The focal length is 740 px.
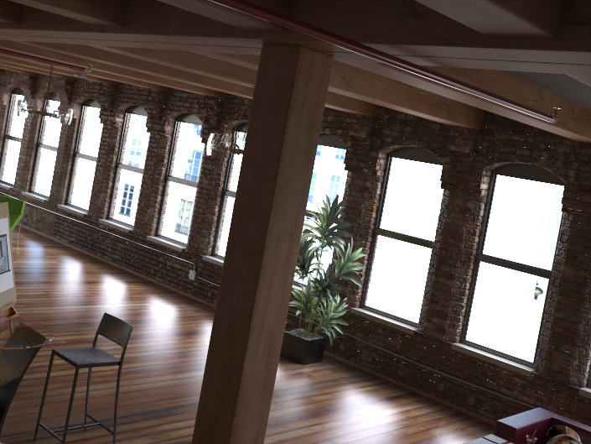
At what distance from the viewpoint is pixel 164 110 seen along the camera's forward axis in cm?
1229

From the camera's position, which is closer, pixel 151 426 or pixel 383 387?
pixel 151 426

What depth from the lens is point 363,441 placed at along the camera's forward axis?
7.04 metres

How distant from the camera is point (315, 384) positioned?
8.44 m

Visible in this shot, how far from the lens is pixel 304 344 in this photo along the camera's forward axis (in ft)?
29.8

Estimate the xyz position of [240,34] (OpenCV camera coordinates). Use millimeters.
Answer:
(-306, -1034, 4043)

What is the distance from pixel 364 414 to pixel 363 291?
85.1 inches

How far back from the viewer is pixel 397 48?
11.3 ft

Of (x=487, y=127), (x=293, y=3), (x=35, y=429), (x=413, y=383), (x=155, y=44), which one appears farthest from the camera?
(x=413, y=383)

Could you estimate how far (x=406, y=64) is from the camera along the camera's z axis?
3.62 metres

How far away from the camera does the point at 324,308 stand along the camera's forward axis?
9.47 metres

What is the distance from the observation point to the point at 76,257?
1312 centimetres

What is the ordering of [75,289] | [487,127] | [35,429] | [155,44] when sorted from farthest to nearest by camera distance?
[75,289] → [487,127] → [35,429] → [155,44]

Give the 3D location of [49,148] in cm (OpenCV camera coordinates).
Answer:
(-502, -149, 1502)

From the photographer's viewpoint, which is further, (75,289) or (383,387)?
(75,289)

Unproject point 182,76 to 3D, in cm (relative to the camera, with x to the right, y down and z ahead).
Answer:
(-136, -175, 883)

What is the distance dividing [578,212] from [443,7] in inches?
222

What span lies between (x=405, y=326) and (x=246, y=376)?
518cm

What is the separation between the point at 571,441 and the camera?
6170mm

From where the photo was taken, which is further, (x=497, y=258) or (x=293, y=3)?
(x=497, y=258)

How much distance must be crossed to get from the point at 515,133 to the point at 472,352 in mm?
2482

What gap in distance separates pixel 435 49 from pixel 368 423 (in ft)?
16.6

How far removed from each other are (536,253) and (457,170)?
4.18 feet
